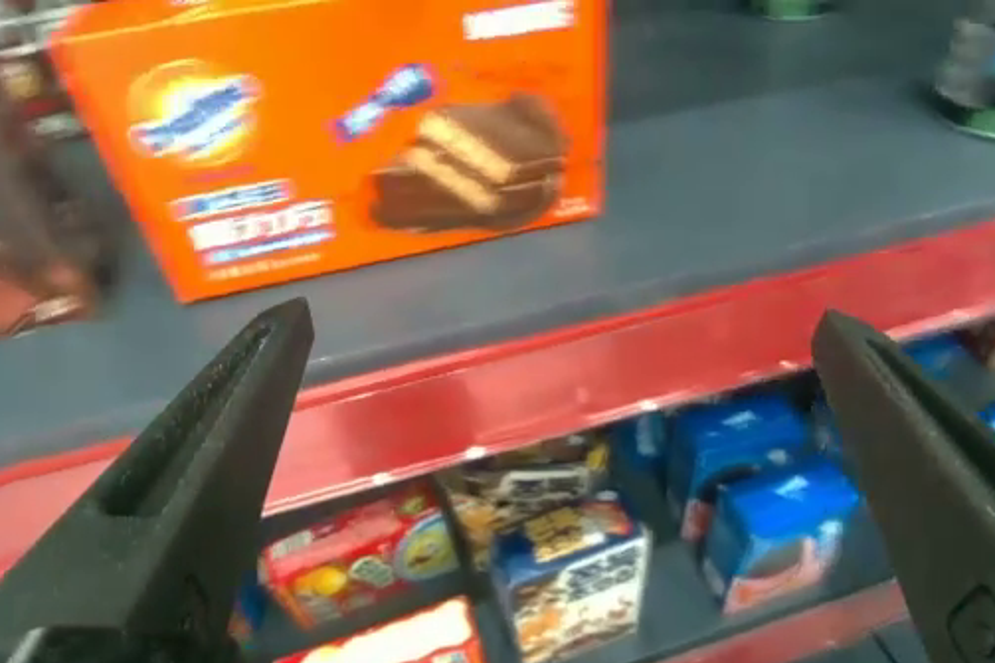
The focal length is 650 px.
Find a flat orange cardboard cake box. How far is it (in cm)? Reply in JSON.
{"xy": [341, 137], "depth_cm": 23.4}
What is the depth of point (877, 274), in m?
0.266
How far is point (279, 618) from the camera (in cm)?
60.3
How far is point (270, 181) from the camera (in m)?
0.237
